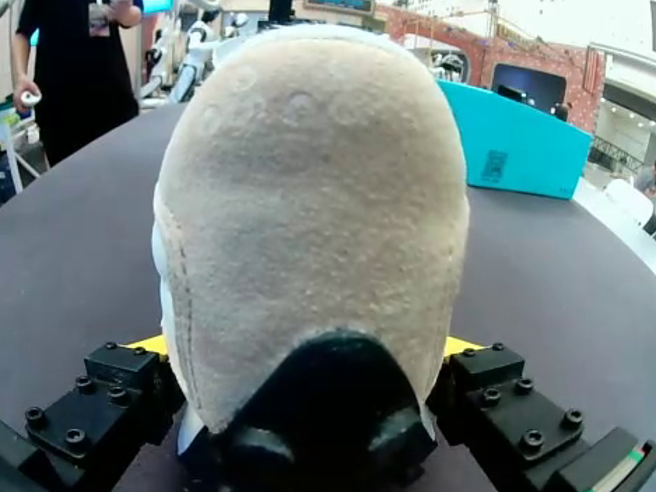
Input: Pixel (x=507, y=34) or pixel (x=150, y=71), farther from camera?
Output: pixel (x=507, y=34)
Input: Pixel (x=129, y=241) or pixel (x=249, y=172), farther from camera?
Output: pixel (x=129, y=241)
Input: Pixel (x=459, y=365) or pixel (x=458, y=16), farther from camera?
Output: pixel (x=458, y=16)
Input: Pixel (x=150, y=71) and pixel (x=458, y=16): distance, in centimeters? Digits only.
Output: 592.9
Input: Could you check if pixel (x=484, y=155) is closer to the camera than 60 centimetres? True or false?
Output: True.
